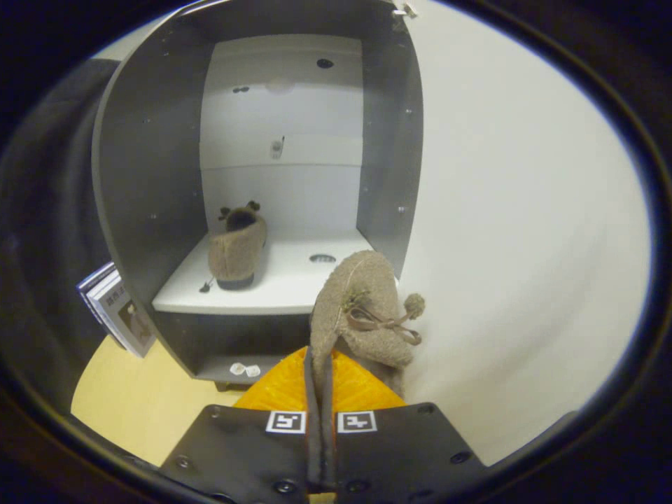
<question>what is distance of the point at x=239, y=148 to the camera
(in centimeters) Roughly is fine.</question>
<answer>39 cm or so.</answer>
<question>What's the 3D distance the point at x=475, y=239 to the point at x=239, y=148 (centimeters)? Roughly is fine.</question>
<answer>That's roughly 44 cm.</answer>
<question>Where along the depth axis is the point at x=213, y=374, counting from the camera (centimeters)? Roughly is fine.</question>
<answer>I'd estimate 32 cm.</answer>
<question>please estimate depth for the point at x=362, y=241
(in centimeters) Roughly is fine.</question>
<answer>Roughly 45 cm.</answer>
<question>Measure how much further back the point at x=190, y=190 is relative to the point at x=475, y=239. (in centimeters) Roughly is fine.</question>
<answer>It's 20 cm farther away.</answer>
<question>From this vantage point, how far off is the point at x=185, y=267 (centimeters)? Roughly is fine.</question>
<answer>The camera is 32 cm from the point at x=185, y=267.</answer>
